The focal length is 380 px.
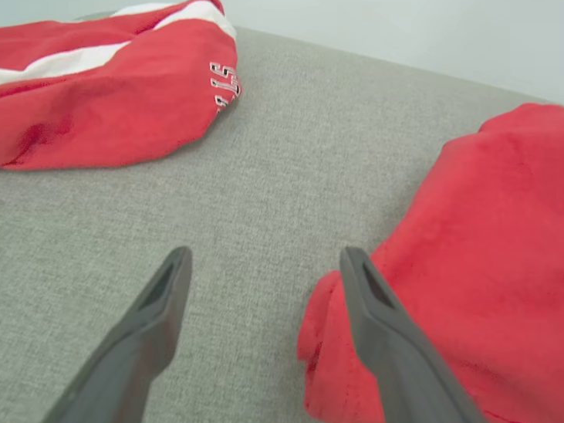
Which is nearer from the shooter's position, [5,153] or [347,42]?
[5,153]

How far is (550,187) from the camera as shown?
168 mm

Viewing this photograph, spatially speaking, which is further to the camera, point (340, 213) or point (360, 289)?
point (340, 213)

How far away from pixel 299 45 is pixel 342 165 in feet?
0.62

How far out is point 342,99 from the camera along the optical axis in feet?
0.91

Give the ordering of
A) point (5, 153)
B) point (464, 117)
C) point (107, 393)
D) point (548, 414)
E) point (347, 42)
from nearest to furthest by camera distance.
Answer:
point (107, 393), point (548, 414), point (5, 153), point (464, 117), point (347, 42)

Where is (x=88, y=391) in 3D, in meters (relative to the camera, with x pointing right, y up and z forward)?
(-0.033, -0.031, 0.061)

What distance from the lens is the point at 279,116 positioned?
0.25m

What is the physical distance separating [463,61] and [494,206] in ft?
1.43

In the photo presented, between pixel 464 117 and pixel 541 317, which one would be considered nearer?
pixel 541 317

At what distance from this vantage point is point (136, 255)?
16.1 centimetres

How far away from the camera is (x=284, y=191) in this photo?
198 millimetres

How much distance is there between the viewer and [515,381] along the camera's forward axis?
0.426 feet

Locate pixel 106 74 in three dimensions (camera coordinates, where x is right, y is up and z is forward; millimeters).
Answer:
(-90, 70, 188)

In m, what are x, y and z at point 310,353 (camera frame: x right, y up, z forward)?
(0.010, -0.049, 0.131)

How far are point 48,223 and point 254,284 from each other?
99 mm

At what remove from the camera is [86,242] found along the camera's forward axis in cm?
16.2

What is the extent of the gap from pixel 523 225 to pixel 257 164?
0.13m

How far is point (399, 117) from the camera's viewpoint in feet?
0.89

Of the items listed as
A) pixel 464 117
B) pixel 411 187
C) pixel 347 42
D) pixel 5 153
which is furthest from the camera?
pixel 347 42

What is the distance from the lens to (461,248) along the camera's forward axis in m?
0.15

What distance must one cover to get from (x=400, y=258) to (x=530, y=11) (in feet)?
1.63

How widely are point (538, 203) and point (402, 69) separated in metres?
0.23
